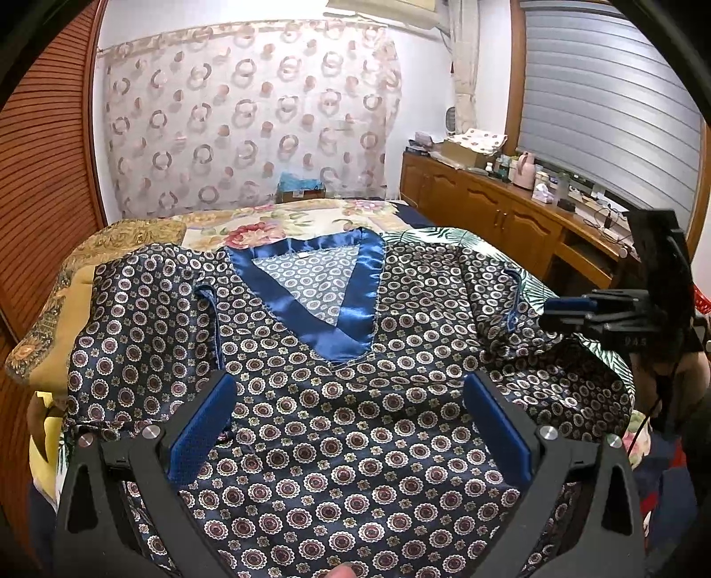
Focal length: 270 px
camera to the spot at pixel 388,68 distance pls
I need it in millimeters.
Close to 1670 millimeters.
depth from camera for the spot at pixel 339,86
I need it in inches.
Roughly 66.1 inches.
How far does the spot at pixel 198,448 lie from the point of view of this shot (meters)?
Close to 0.070 meters.
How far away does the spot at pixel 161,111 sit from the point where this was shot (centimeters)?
It's about 128.2 centimeters away.
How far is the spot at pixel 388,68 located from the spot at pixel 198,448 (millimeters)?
Around 2564 millimeters, point to point.
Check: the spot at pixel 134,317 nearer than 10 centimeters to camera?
Nope.
